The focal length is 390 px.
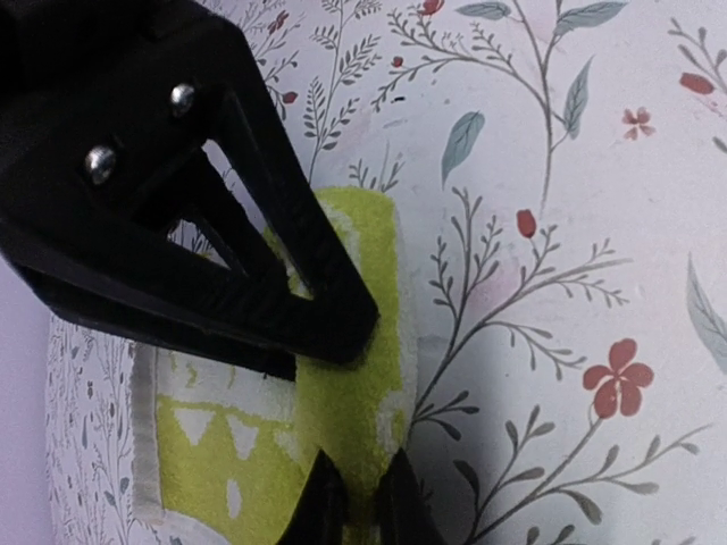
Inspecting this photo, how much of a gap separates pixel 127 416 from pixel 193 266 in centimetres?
21.2

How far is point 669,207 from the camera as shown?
0.076 meters

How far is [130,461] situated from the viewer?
19.8 cm

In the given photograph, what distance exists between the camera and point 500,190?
0.345ft

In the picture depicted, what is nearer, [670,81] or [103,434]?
[670,81]

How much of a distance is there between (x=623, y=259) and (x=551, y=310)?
0.023m

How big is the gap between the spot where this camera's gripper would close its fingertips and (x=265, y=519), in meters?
0.047

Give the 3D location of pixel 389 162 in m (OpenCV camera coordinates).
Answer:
(0.010, -0.036, 0.131)

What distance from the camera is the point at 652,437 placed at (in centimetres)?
6.7

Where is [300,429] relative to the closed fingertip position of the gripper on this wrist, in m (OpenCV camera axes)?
(-0.016, -0.009, 0.002)

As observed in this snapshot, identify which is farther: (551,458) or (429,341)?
(429,341)

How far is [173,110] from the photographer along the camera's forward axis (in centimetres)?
6.5

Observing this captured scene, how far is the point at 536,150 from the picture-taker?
101mm

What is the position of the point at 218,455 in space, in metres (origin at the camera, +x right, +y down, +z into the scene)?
(-0.053, 0.070, 0.126)

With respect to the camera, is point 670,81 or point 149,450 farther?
point 149,450

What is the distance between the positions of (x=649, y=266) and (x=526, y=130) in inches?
2.09

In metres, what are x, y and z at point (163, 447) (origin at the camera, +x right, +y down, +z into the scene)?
(-0.090, 0.083, 0.148)

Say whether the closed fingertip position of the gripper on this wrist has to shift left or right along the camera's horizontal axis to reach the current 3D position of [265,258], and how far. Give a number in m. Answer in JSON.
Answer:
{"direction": "left", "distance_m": 0.029}

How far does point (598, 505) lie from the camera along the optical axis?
70 millimetres

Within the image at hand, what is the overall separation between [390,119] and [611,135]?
3.04 inches

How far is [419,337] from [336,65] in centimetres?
12.6

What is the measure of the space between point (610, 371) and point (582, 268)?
0.089 feet

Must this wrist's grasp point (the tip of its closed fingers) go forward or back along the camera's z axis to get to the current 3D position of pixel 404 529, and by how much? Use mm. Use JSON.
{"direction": "back", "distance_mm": 36}

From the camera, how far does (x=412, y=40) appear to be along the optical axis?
138 millimetres

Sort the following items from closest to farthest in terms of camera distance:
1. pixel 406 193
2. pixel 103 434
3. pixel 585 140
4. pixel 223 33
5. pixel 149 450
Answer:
1. pixel 223 33
2. pixel 585 140
3. pixel 406 193
4. pixel 149 450
5. pixel 103 434

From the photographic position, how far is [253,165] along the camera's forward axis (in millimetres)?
79

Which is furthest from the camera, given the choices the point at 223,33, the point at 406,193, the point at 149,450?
the point at 149,450
